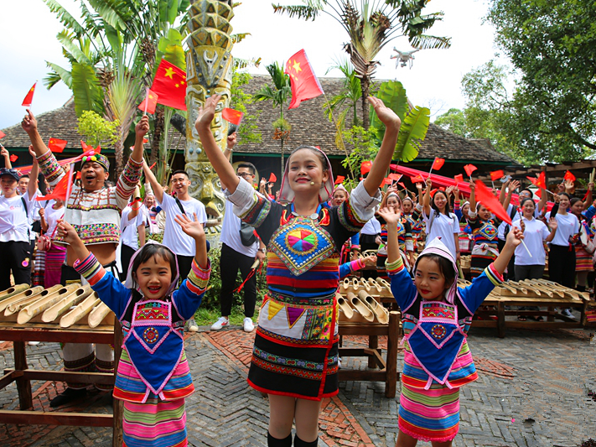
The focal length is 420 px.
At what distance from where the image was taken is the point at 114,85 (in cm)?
1352

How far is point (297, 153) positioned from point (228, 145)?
758mm

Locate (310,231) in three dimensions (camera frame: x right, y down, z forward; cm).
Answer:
(7, 4, 227)

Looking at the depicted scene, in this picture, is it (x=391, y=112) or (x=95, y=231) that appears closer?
(x=391, y=112)

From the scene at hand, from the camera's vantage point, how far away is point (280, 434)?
2.30 meters

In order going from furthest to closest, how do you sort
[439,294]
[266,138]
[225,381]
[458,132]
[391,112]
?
[458,132] > [266,138] > [225,381] > [439,294] > [391,112]

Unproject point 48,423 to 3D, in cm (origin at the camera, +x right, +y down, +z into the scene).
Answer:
(-178, 143, 291)

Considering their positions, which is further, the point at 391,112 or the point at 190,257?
the point at 190,257

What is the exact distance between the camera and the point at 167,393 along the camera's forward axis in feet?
7.71

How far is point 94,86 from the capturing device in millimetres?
13250

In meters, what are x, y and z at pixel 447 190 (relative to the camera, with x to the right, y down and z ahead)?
(2.54, -0.56, 7.19)

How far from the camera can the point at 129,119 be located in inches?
560

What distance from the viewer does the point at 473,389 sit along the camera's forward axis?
4436mm

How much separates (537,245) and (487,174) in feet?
37.8

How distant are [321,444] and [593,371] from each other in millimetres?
3939

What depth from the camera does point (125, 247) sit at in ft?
18.8

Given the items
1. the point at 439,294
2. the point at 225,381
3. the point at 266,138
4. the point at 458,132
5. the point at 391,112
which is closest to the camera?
the point at 391,112

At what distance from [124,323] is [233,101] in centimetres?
1390

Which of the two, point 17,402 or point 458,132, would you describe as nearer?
point 17,402

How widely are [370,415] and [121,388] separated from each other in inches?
91.4

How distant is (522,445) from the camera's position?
341cm

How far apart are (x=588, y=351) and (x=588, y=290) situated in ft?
12.7

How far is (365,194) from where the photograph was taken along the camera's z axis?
218cm
